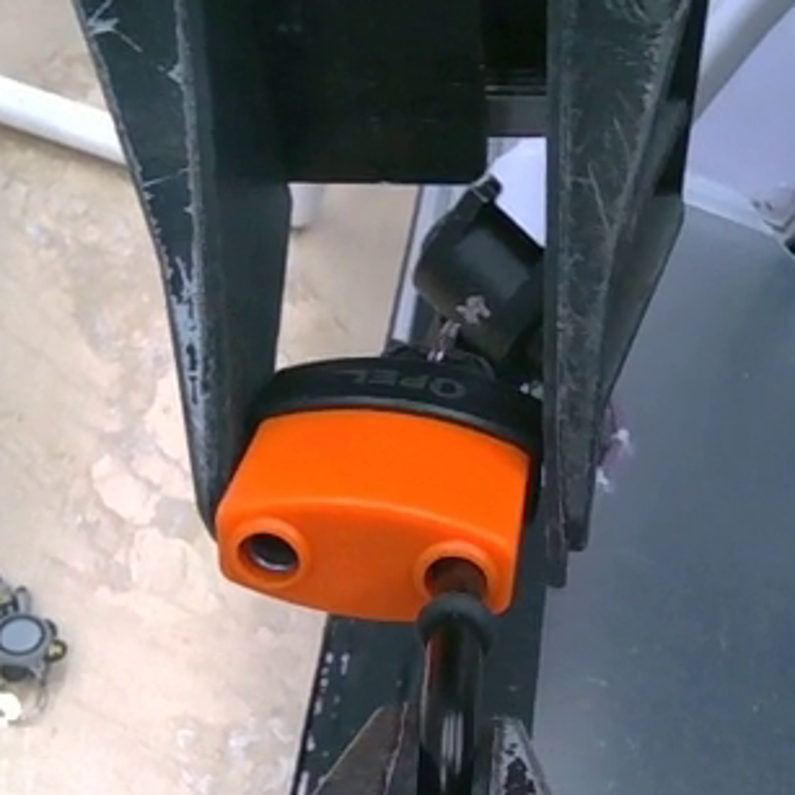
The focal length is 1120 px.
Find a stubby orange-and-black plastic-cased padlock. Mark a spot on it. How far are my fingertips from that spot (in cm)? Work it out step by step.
Where the fingertips would meet: at (451, 736), depth ≈ 14.8 cm
Stubby orange-and-black plastic-cased padlock: at (392, 459), depth ≈ 15.6 cm
Ahead = object depth - fingertip depth = 15.6 - 14.8 = 0.8 cm
Right of the fingertips ≈ -0.9 cm
Down from the fingertips ≈ -3.7 cm
Straight-line distance = √(ahead² + right² + down²) = √(0.8² + (-0.9)² + (-3.7)²) = 3.9 cm
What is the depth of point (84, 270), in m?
0.62
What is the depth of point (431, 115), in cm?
19.5
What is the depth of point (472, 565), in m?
0.15
